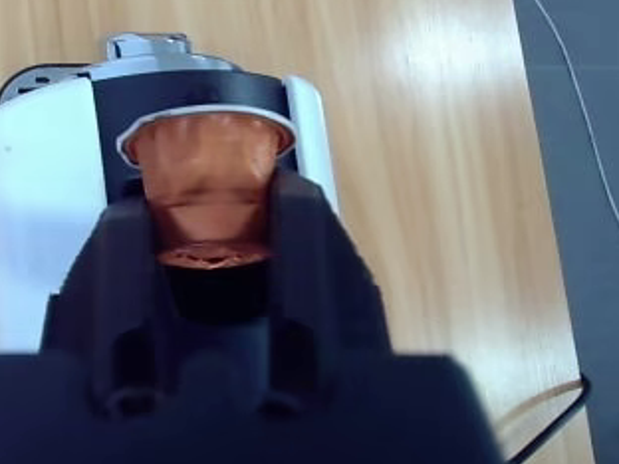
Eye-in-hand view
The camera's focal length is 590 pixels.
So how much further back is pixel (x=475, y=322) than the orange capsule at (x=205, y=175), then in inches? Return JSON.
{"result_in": 14.1}
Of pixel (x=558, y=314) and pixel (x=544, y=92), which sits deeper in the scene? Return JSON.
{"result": "pixel (x=544, y=92)"}
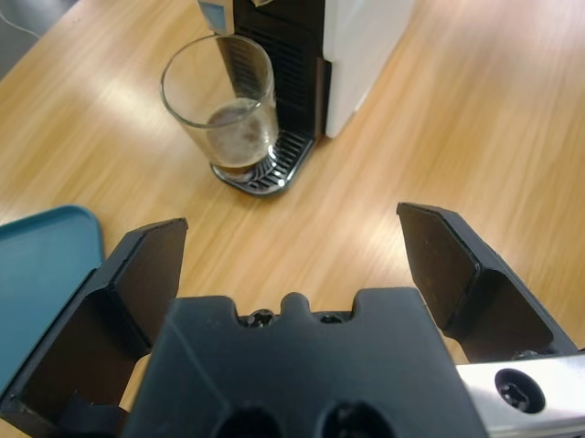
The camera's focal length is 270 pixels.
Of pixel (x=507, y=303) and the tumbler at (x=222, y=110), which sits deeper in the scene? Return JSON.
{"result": "tumbler at (x=222, y=110)"}
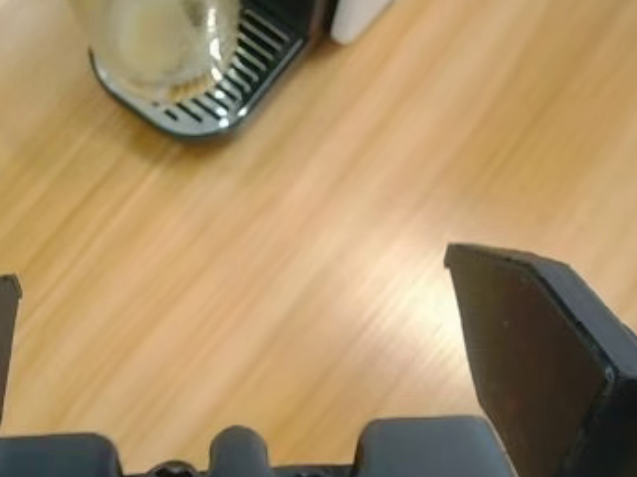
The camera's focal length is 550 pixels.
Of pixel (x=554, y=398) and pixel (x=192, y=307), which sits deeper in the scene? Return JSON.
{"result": "pixel (x=192, y=307)"}
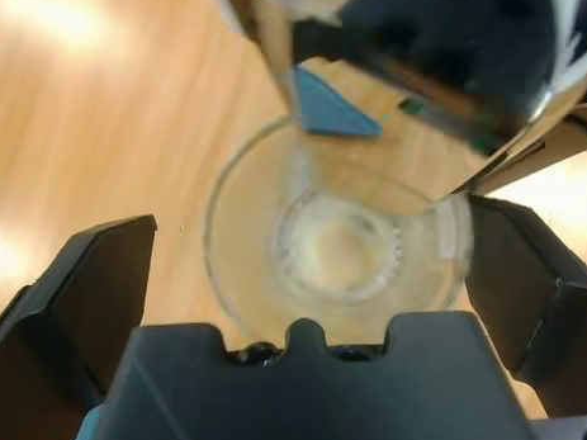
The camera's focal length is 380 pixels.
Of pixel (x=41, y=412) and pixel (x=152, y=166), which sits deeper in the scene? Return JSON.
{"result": "pixel (x=152, y=166)"}
